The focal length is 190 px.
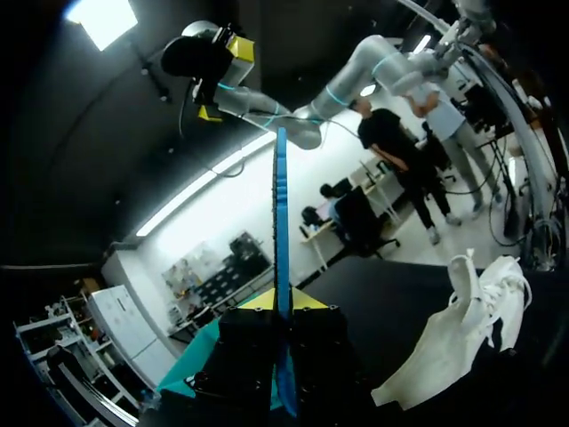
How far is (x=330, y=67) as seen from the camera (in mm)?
3087

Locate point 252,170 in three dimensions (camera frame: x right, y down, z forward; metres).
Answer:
(-0.576, -0.865, 3.290)

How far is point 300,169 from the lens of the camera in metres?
3.342

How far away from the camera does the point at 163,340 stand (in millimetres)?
2183

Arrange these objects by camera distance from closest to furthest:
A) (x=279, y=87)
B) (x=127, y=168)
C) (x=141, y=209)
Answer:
(x=127, y=168) < (x=141, y=209) < (x=279, y=87)

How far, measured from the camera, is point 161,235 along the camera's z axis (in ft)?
10.094

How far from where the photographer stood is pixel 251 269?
105.79 inches

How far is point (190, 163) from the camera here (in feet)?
9.579

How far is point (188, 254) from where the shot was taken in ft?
9.926

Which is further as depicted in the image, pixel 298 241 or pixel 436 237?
pixel 298 241

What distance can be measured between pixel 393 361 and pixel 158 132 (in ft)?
10.491

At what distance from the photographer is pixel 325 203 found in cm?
310.0

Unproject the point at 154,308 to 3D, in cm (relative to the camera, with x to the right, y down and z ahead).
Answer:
(-234.4, 161.5, 248.4)

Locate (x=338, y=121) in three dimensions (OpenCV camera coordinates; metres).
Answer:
(1.163, -2.107, 3.590)

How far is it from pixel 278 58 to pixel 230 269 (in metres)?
3.512

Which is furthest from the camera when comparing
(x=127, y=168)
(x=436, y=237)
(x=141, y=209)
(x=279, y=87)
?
(x=279, y=87)

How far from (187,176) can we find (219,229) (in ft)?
3.650

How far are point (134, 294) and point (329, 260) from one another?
3.523 meters

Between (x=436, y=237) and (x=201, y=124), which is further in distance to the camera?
(x=201, y=124)

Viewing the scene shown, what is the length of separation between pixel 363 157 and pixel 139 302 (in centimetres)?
502.6

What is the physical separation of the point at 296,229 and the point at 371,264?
2.597 metres

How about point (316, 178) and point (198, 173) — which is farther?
point (316, 178)

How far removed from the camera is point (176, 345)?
229.9 cm
